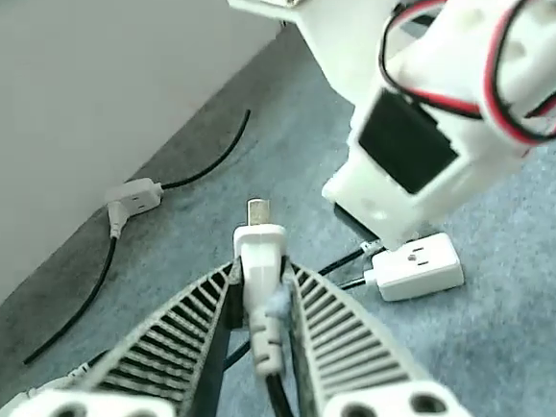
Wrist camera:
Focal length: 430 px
I need to know: is the outlet socket seen at (419,267) nearer the camera than pixel (183,200) is? (yes/no) yes
From the camera, how far is pixel (104,14) (mm)? The depth is 432 mm.
Distance of pixel (471,286) from the lens (mm)? The depth is 265 mm.
Can you tell if pixel (186,118) is more than 200 mm away from the camera? (yes/no) yes
Pixel (370,171) vs pixel (124,95): is the first one farther from the camera? (yes/no) no
How far does pixel (336,138) lie from the point of view of this shot (mm)? 412 mm, roughly.
